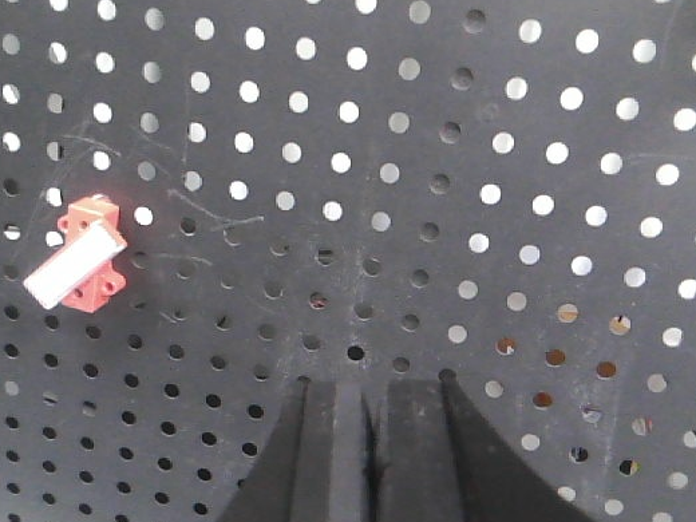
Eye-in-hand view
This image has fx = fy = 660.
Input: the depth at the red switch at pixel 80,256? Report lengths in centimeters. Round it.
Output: 23 cm from the camera.
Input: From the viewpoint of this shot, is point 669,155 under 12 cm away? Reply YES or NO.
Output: NO.
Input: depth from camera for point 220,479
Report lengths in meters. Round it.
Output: 0.26 m from the camera.
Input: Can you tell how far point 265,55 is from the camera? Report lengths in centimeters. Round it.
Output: I'd estimate 21 cm.
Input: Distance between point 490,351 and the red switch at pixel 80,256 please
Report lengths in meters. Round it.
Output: 0.14 m or so.
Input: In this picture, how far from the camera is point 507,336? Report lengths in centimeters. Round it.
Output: Around 22 cm.
